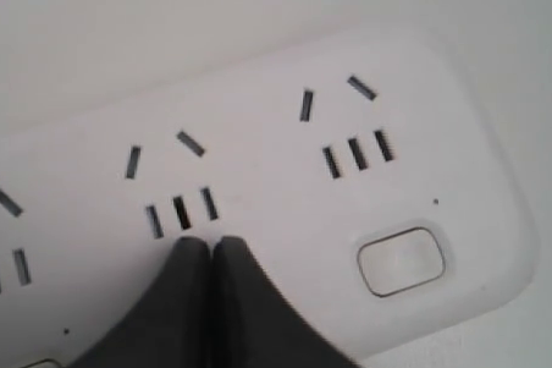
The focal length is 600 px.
my fingertips and the power strip, less than 0.1 m apart? Answer yes or no.
Yes.
